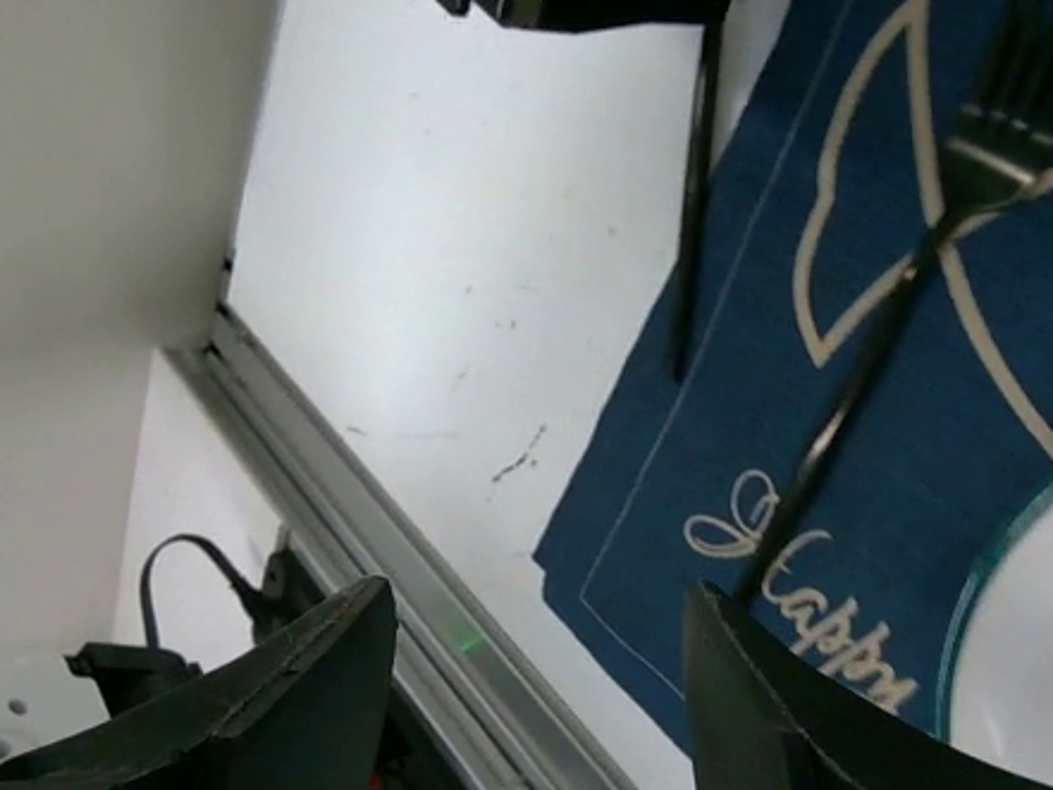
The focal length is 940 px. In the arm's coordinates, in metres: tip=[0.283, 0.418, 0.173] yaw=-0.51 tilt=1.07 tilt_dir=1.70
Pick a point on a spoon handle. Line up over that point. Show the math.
Spoon handle: pixel (693, 204)
Where the gripper would land: (958, 521)
Error right in the image: about -0.087 m
Error up in the image: about 0.094 m
Image right, in the arm's axes = (cos(yaw), sin(yaw)) = (cos(-0.51), sin(-0.51)) = (0.873, -0.488)
Image up, in the arm's axes = (-sin(yaw), cos(yaw)) = (0.488, 0.873)
Move = error right * image right + error up * image up = -0.087 * (0.873, -0.488) + 0.094 * (0.488, 0.873) = (-0.030, 0.125) m
Target = tip + move = (0.283, 0.418) + (-0.030, 0.125) = (0.253, 0.543) m
Length of the move = sqrt((-0.030)^2 + 0.125^2) = 0.129 m
Already lined up (within 0.02 m)? 0.129 >= 0.02, so no
